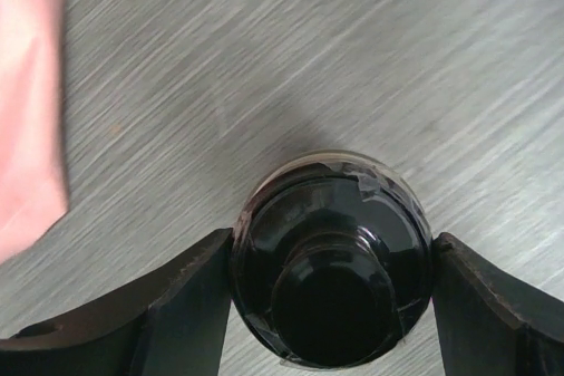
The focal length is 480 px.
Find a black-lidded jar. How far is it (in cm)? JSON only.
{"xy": [330, 256], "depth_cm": 10.6}
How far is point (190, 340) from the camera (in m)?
0.10
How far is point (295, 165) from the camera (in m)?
0.14
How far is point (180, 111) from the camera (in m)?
0.24
